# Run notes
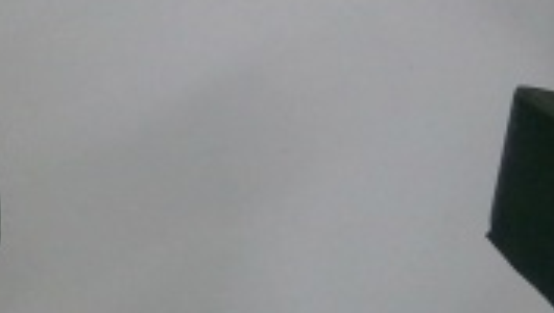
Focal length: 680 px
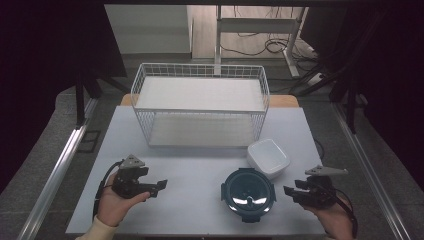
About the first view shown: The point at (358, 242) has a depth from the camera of 8.1 inches.
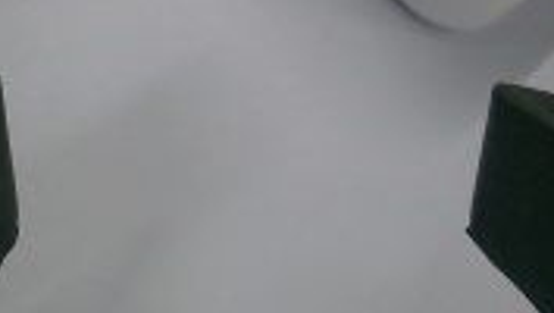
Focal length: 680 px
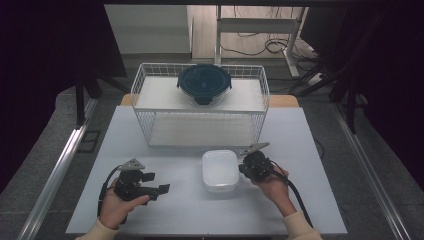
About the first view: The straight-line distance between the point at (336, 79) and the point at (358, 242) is 2.2 inches.
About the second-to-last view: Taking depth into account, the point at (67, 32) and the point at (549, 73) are 7.0 inches apart.
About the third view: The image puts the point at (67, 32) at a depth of 7.3 inches.
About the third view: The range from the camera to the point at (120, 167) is 6.9 inches.
